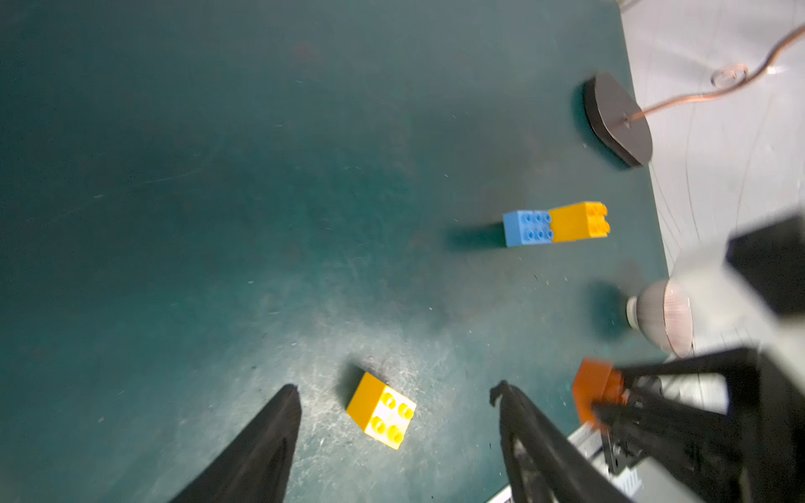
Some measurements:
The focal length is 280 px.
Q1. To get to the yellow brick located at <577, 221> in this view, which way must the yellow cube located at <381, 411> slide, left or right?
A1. right

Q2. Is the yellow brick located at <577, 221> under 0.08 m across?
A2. yes

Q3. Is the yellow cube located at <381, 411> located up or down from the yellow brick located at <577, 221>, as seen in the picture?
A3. down

